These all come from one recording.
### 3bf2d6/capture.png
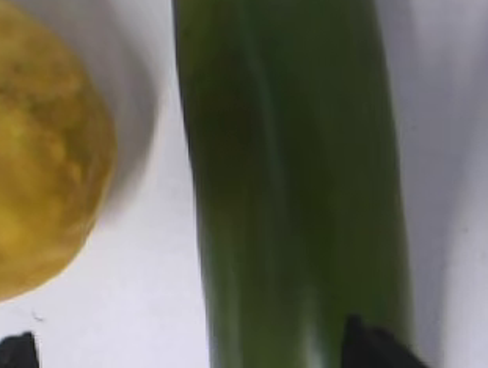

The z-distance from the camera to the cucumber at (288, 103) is 140mm.
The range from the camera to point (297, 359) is 144mm.
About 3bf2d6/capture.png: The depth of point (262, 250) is 144mm.
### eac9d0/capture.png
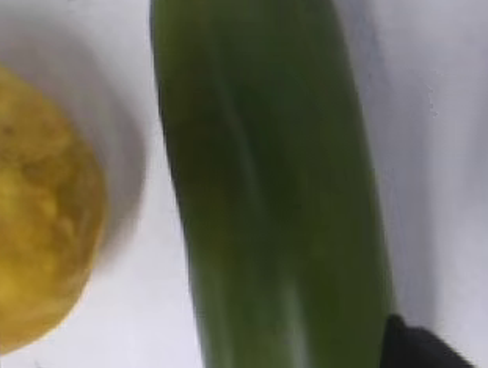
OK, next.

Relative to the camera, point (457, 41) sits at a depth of 168mm.
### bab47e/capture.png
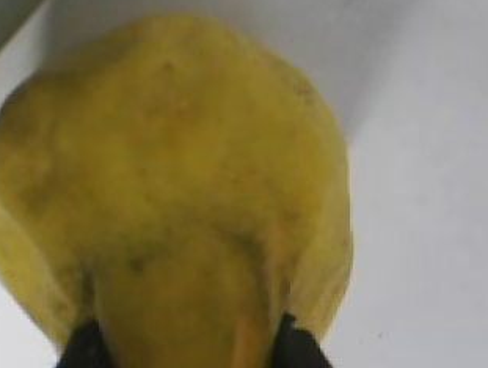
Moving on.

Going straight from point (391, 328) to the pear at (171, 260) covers 110mm.
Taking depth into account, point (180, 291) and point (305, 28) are 81mm apart.
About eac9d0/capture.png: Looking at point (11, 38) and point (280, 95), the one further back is point (11, 38).
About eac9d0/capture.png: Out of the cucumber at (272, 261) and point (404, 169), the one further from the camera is point (404, 169).
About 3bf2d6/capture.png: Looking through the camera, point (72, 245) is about 165mm away.
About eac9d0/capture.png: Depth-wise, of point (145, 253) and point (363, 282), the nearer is point (363, 282).
